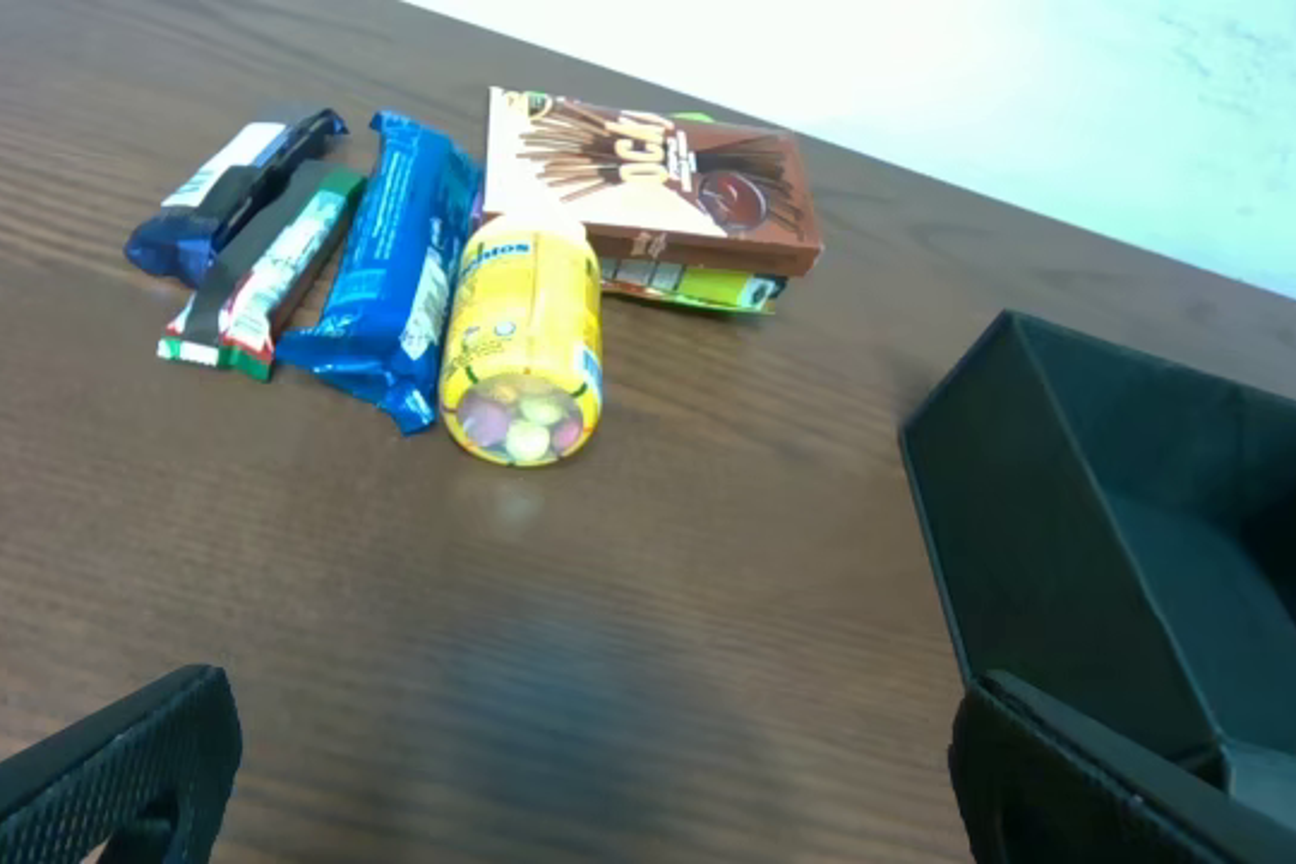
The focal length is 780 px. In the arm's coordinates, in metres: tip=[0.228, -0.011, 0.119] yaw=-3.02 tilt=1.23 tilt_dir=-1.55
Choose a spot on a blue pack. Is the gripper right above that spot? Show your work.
Blue pack: at (373, 349)
Spot straight below the gripper: below the picture
Gap right in the picture ≈ -0.047 m
Gap up in the picture ≈ 0.158 m
Picture right, in the arm's axes = (cos(yaw), sin(yaw)) = (cos(-3.02), sin(-3.02)) = (-0.993, -0.121)
Picture up, in the arm's axes = (-sin(yaw), cos(yaw)) = (0.121, -0.993)
Move = gap right × picture right + gap up × picture up = -0.047 × (-0.993, -0.121) + 0.158 × (0.121, -0.993) = (0.066, -0.151) m
Target = tip + move = (0.228, -0.011) + (0.066, -0.151) = (0.294, -0.162) m
Length of the move = √(0.066² + (-0.151)²) = 0.165 m
Lined up (within 0.02 m)? 0.165 ≥ 0.02, so no
